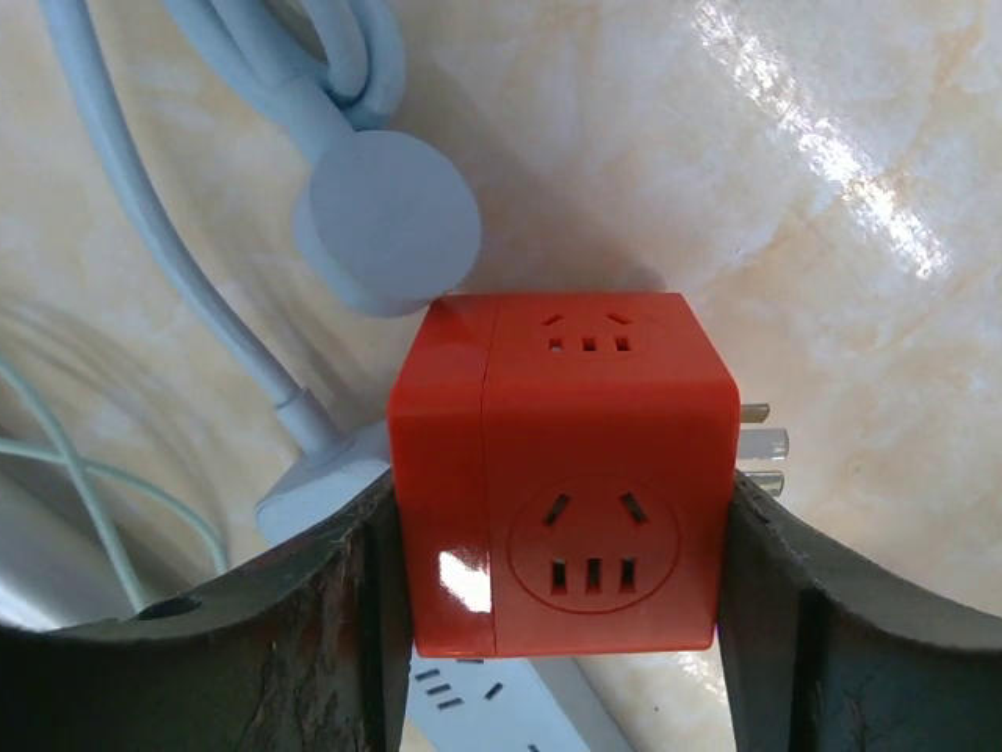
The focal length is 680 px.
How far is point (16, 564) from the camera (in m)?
0.174
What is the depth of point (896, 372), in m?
0.180
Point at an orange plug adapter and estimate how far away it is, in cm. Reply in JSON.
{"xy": [564, 408], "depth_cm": 11.0}
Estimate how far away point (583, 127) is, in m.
0.156
